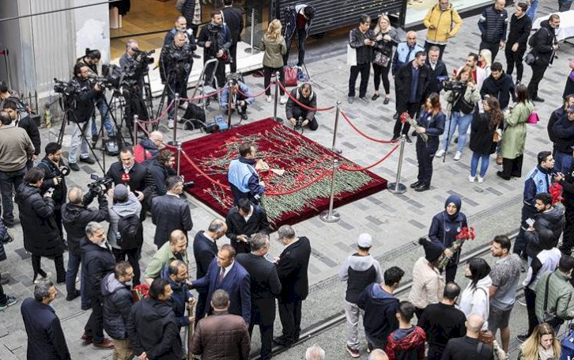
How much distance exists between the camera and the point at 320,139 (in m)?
15.8

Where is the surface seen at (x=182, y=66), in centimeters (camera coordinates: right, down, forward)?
(-177, -192, 1524)

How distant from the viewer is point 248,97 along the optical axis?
1603 centimetres

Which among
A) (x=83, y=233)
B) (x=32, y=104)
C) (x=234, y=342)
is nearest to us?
(x=234, y=342)

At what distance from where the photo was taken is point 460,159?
1561 centimetres

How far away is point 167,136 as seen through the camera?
15.4 metres

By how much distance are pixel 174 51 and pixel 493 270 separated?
24.0 ft

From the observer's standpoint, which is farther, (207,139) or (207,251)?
(207,139)

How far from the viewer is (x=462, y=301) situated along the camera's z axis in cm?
959

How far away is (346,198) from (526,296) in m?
3.84

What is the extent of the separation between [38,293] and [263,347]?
2.69 metres

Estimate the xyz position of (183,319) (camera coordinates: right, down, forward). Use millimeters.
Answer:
(-1041, 1404, 9119)

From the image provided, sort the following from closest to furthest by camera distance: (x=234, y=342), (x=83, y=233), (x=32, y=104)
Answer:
(x=234, y=342) < (x=83, y=233) < (x=32, y=104)

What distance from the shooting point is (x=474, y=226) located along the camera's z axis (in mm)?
13638

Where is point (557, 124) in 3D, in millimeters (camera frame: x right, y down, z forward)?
(4201, -859, 14012)

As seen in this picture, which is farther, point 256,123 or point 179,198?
point 256,123

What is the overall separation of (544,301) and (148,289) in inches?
174

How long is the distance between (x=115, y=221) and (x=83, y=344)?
147 centimetres

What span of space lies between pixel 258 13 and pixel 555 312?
10.6m

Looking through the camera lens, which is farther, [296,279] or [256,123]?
[256,123]

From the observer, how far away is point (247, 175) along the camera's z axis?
11.8m

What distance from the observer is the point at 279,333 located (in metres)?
10.8

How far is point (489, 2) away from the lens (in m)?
22.9
